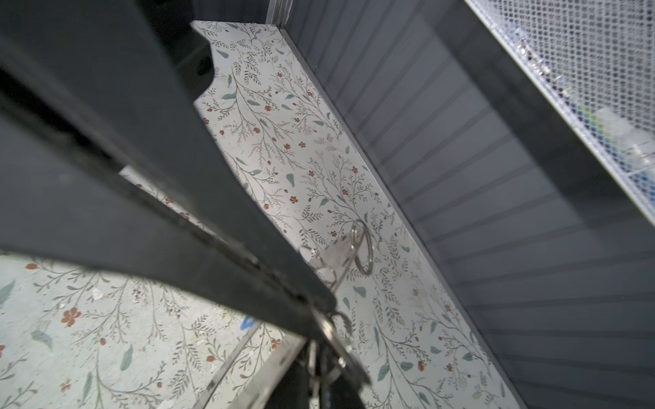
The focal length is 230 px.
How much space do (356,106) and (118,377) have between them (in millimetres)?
668

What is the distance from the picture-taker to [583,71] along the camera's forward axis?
262 mm

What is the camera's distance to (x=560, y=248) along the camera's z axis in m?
0.391

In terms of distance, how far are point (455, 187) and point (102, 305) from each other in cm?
63.1

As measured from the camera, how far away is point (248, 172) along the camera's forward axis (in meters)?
0.463

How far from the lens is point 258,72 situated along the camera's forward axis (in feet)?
1.943

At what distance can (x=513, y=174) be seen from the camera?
41.0 centimetres

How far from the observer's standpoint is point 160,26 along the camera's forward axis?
0.069 m

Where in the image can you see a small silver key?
[331, 257]

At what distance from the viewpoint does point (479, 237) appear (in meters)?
0.490

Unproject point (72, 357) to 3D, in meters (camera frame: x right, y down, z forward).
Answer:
(-0.287, 0.176, 0.271)

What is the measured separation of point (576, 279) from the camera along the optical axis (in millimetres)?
388

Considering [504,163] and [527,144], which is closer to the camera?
[527,144]

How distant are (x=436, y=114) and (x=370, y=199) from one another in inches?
8.76

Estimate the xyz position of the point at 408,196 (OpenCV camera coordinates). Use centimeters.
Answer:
(24.1, -0.6, 59.3)

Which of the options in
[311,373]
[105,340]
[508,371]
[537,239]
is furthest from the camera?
[508,371]

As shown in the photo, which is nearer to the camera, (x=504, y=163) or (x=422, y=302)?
(x=504, y=163)

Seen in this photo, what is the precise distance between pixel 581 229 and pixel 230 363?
570 mm
